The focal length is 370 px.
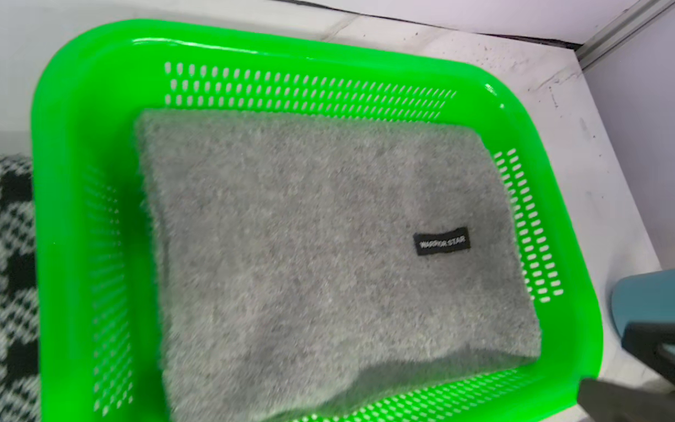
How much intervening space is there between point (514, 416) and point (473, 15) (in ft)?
1.473

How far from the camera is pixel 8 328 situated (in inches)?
7.22

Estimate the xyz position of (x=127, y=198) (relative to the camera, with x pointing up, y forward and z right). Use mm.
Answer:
(8, 251, -147)

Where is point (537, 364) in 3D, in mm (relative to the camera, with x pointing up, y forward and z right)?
(-112, 283, 153)

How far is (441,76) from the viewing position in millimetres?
314

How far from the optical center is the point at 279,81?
10.40 inches

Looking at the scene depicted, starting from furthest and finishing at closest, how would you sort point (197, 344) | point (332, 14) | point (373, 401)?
point (332, 14)
point (373, 401)
point (197, 344)

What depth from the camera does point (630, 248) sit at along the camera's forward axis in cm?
52.3

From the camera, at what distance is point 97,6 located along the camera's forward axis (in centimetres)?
31.6

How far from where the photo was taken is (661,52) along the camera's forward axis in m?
0.591

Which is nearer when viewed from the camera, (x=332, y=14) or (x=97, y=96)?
(x=97, y=96)

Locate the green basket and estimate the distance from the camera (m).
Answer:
(82, 159), 0.196 m

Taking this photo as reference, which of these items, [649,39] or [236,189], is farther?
[649,39]

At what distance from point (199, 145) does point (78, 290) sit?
0.354 feet

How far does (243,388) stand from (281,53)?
19.9cm

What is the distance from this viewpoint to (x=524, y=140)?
33.7 centimetres

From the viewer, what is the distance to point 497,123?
1.142 feet

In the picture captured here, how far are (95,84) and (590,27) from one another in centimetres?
68.9

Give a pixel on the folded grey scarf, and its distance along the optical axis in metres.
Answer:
(323, 274), 0.250 metres
